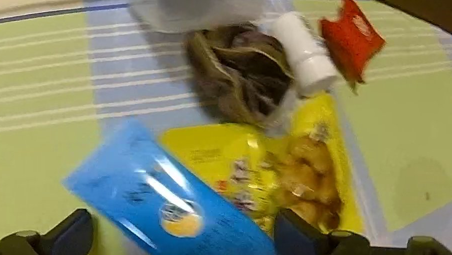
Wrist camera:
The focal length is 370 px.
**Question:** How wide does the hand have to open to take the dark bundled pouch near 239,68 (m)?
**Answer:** That'd be about 0.046 meters.

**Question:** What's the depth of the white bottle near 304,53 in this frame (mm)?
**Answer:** Its depth is about 203 millimeters.

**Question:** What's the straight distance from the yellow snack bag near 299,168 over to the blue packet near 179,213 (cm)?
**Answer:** Roughly 6.4 centimeters in a straight line.

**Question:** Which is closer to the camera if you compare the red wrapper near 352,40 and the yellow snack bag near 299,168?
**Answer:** The yellow snack bag is nearer the lens.

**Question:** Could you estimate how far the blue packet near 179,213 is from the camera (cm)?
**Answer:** 15.2 centimeters from the camera.

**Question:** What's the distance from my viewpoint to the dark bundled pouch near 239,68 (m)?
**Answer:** 0.171 meters from the camera.

